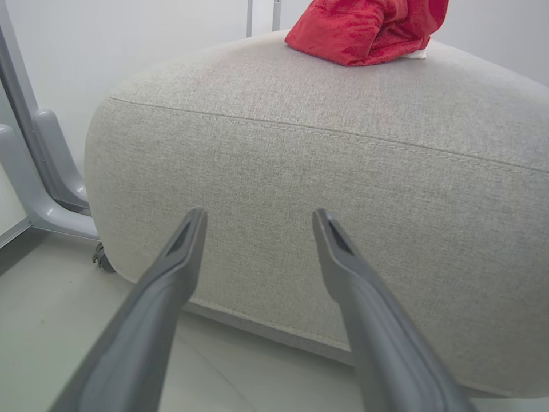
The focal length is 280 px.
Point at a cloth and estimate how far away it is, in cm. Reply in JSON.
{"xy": [353, 32], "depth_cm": 25.2}
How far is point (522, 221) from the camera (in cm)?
17.9
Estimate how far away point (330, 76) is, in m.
0.250
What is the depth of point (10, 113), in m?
0.419
